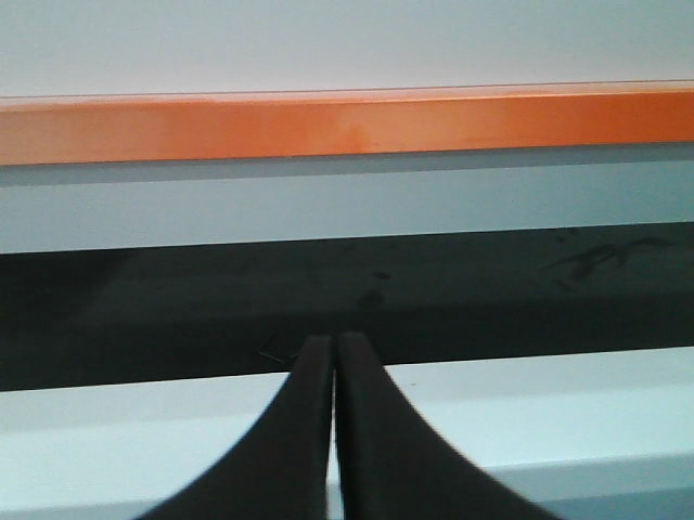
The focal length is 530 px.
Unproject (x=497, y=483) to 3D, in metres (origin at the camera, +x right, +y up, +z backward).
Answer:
(0.020, -0.030, -0.065)

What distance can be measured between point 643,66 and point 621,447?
0.508 feet

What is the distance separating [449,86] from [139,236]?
0.468 ft

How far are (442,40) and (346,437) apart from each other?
174 millimetres

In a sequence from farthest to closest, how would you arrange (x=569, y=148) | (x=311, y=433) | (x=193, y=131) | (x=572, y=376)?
1. (x=572, y=376)
2. (x=569, y=148)
3. (x=193, y=131)
4. (x=311, y=433)

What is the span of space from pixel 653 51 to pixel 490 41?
6.9 cm

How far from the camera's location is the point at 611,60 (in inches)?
8.67

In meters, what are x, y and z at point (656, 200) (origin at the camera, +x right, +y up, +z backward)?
(0.141, 0.015, -0.236)

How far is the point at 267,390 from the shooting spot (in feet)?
0.799

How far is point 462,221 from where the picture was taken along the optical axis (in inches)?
9.30

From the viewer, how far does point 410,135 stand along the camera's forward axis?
0.201 meters

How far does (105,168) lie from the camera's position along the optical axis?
0.694 feet

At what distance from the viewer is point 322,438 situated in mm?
76

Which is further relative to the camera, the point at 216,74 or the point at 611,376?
the point at 611,376

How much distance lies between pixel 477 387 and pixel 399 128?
0.124 metres

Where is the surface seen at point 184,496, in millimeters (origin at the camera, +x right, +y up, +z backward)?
(-17, -30, -61)

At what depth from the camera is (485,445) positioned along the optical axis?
0.214 metres

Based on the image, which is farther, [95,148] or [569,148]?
[569,148]

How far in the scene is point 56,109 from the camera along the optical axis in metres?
0.189

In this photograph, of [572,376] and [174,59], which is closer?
[174,59]

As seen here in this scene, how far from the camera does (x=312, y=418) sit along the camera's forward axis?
0.078 m

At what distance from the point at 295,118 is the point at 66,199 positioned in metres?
0.099

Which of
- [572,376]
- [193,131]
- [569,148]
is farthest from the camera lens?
[572,376]
